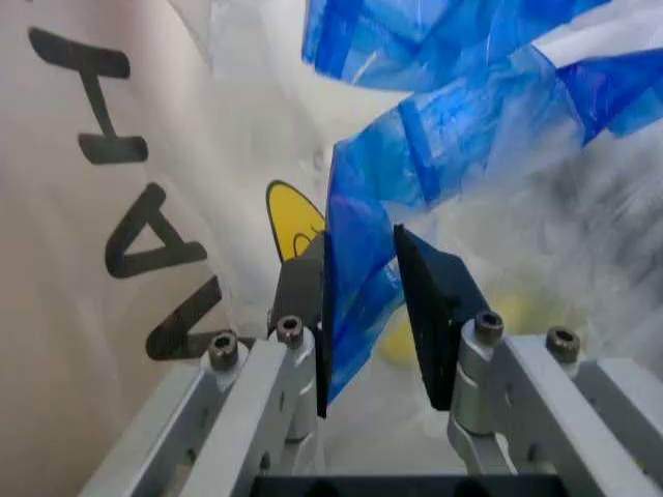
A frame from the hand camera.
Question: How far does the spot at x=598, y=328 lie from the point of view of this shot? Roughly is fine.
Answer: 185 mm

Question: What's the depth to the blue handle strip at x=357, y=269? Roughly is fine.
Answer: 131 mm

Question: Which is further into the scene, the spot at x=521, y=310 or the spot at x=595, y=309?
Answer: The spot at x=521, y=310

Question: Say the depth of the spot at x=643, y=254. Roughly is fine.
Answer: 165 mm

